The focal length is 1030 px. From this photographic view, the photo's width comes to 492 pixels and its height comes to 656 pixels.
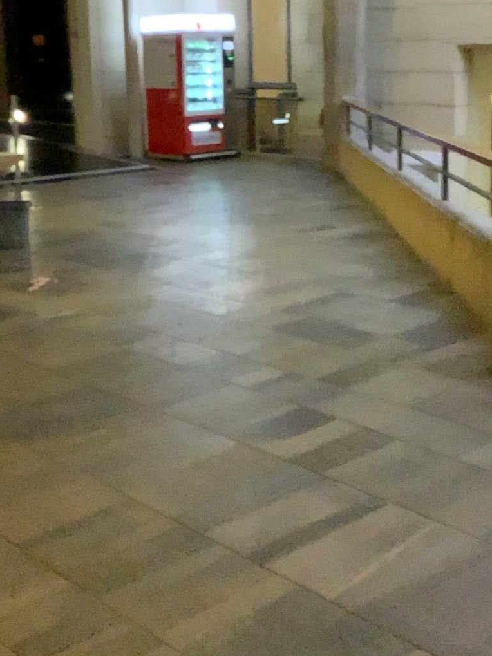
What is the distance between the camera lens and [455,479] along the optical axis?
12.3 ft

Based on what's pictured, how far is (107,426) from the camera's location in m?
4.35

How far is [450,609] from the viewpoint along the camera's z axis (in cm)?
293

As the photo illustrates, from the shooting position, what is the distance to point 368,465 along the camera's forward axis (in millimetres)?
3889

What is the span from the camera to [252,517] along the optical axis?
350 cm

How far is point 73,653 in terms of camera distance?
2.80 meters

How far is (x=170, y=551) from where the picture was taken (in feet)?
10.8

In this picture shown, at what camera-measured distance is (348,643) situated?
2.79 metres

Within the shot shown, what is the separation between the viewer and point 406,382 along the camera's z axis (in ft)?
15.6
